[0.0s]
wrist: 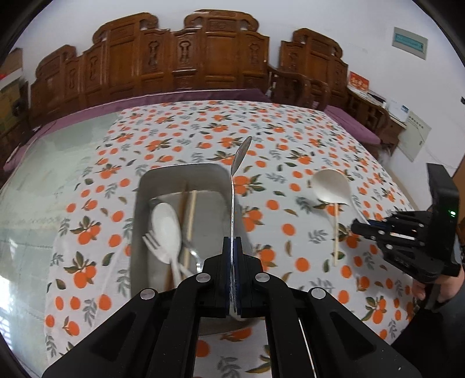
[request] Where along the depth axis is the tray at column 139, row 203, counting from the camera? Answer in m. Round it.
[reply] 0.20 metres
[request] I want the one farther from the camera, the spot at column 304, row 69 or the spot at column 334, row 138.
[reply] the spot at column 304, row 69
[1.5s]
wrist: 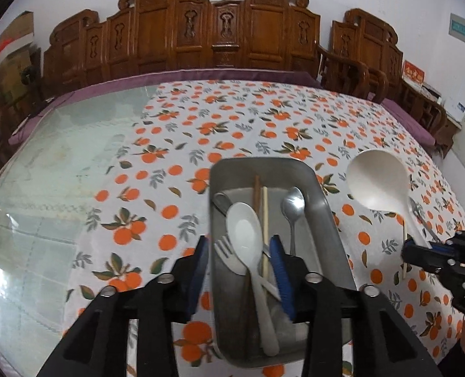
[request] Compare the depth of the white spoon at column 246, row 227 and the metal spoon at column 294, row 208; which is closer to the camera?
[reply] the white spoon
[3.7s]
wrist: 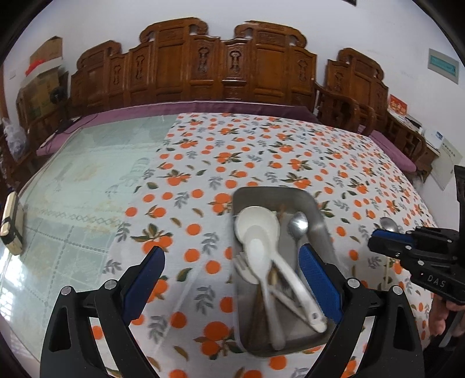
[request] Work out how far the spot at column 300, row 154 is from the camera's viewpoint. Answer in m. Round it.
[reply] 0.43 metres
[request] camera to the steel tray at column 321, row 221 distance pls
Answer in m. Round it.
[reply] 0.22 metres
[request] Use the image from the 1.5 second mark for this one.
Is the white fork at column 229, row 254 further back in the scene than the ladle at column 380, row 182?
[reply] yes
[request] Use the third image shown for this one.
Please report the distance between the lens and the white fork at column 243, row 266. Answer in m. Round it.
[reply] 0.21 metres
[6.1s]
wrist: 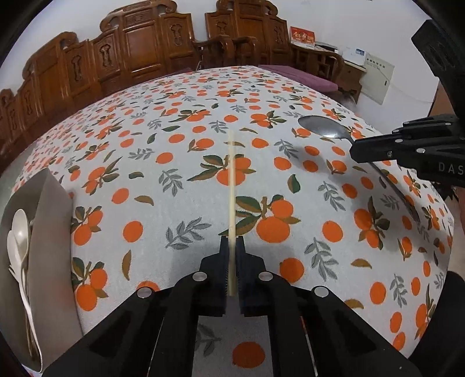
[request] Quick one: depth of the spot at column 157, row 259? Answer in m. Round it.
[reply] 0.12 metres
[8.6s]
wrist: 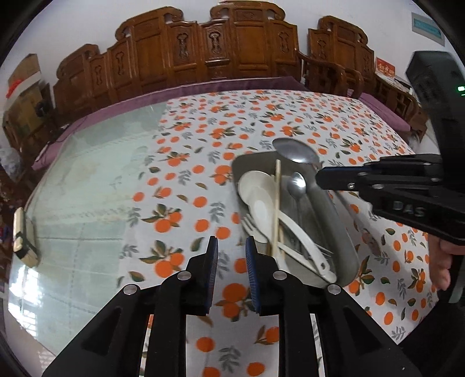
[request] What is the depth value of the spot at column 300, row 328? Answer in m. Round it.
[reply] 0.05 metres
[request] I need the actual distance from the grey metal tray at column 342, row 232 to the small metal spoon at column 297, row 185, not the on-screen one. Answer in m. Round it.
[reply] 0.11 metres
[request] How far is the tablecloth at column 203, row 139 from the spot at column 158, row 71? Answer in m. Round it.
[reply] 1.05 metres
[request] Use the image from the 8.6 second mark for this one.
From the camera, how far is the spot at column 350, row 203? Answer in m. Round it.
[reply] 0.26 metres
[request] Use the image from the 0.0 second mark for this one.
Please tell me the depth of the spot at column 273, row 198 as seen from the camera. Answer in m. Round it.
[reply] 0.29 metres
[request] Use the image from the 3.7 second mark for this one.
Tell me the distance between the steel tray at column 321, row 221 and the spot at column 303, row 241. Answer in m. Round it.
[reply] 0.05 metres
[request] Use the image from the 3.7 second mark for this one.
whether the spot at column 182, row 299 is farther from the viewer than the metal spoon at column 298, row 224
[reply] no
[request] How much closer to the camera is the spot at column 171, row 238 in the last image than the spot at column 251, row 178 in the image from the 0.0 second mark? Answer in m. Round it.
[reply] 0.08 metres
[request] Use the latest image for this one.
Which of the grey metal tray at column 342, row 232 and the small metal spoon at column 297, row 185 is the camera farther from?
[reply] the small metal spoon
